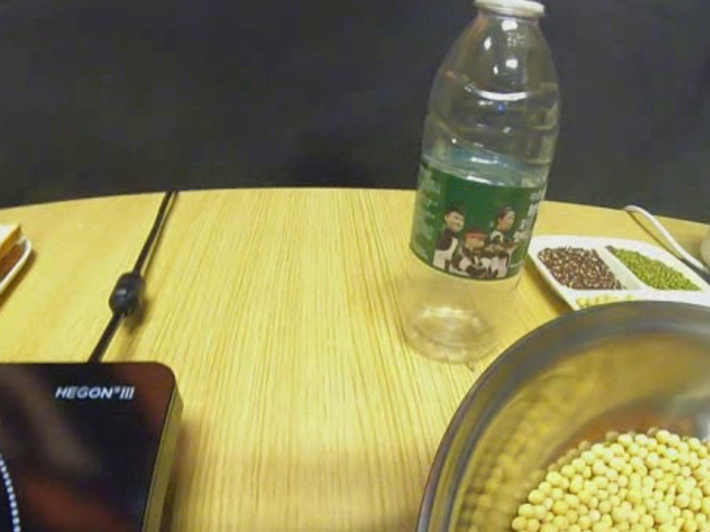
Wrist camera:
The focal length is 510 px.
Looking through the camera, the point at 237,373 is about 23.6 cm away.
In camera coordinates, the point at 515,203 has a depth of 20.8 cm.
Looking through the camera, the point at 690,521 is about 14.4 cm away.
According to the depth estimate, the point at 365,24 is 45.2 cm from the camera.
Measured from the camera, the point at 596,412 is 18.5 cm away.
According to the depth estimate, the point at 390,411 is 21.8 cm from the camera.
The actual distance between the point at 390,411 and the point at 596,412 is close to 9.3 cm.
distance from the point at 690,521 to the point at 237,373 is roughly 22.4 cm
